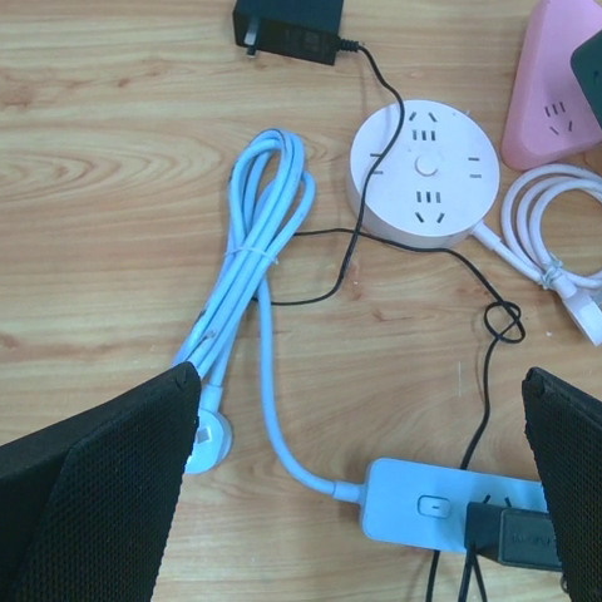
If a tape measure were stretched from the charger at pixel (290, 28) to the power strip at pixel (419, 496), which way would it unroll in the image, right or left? right
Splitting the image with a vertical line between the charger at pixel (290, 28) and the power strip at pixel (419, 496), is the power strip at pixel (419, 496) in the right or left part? right
